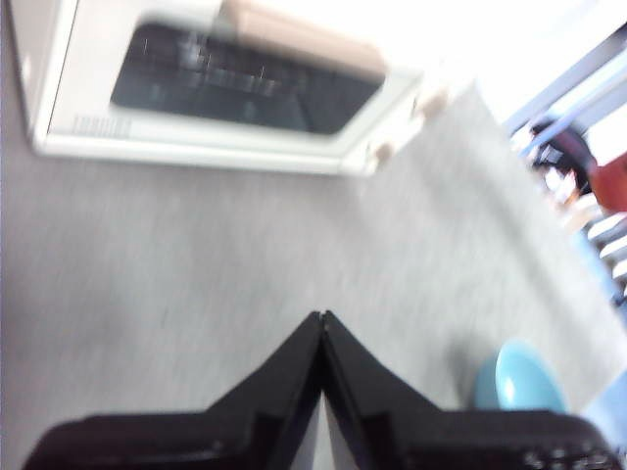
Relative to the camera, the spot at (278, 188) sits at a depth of 49 cm.
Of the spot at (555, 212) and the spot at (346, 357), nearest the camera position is the spot at (346, 357).
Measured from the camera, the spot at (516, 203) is 85 cm away.
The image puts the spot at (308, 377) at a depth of 10 cm.
